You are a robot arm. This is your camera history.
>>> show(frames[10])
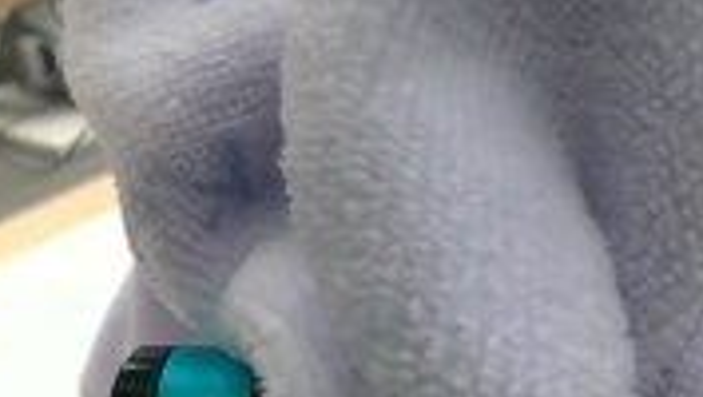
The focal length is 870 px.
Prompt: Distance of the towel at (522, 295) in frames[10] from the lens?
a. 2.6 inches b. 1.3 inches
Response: a

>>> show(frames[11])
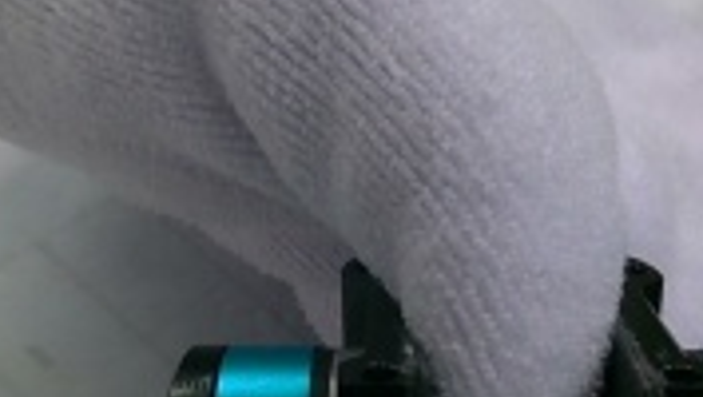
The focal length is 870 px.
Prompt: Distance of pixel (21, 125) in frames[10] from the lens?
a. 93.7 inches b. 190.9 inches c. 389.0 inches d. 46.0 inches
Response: a

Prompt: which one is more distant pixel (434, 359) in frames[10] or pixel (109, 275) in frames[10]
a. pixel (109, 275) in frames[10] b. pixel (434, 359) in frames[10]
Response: a

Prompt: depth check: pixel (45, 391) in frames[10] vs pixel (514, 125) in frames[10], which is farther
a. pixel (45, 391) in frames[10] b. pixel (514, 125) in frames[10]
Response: a

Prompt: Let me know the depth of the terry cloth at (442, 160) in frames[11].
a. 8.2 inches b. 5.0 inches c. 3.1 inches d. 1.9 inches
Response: c

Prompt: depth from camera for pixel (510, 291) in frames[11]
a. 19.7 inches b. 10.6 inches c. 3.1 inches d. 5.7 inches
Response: c

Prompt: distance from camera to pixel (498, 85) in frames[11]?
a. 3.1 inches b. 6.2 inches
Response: a

